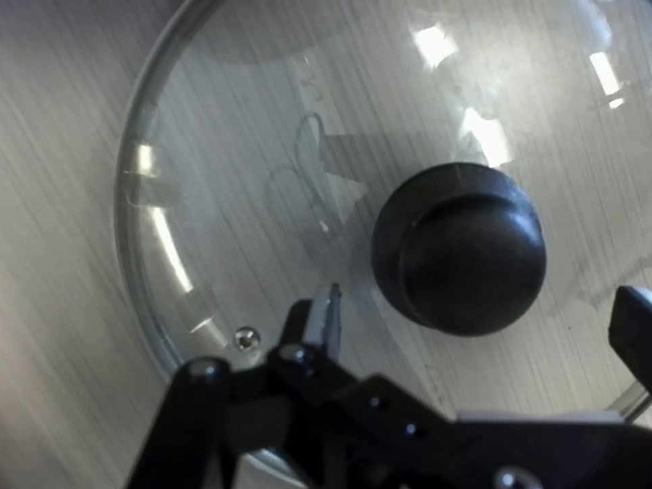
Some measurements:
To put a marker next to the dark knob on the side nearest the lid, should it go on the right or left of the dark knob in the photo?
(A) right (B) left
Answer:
(B) left
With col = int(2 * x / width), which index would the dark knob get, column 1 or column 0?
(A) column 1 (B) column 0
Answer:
(A) column 1
